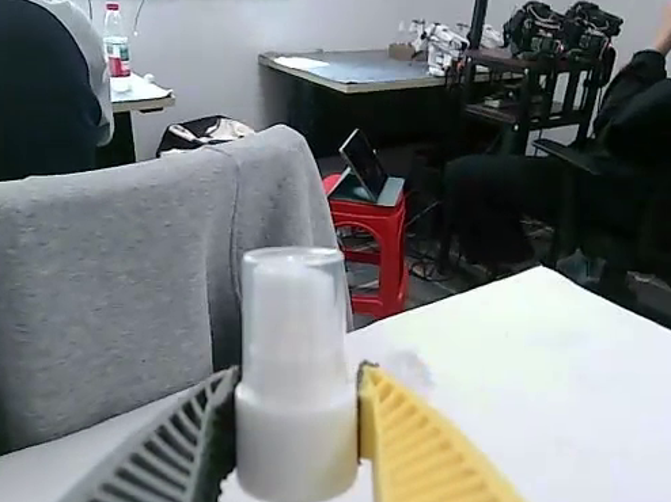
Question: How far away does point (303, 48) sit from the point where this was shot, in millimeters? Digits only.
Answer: 2152

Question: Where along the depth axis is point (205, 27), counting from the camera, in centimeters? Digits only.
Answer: 194.3

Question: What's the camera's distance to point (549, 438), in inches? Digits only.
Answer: 18.0

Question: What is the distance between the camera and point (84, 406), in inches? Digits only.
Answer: 18.3

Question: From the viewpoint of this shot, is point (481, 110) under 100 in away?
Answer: yes

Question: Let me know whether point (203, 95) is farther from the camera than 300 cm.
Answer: no

